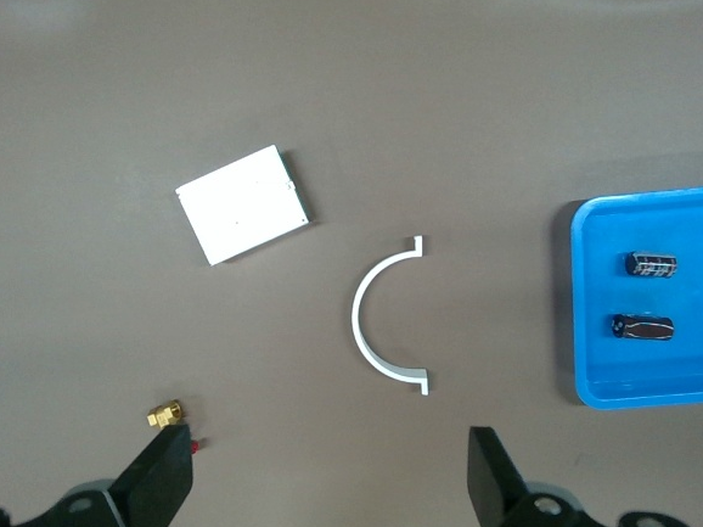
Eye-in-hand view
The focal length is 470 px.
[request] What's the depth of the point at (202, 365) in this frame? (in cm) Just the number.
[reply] 62.1
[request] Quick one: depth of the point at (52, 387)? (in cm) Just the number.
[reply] 63.2
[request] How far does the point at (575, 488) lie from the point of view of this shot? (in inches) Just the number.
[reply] 24.4
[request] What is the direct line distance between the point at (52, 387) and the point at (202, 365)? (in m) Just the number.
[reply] 0.208
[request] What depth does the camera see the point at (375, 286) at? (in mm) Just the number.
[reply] 600
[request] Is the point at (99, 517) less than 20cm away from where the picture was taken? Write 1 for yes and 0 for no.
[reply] 1
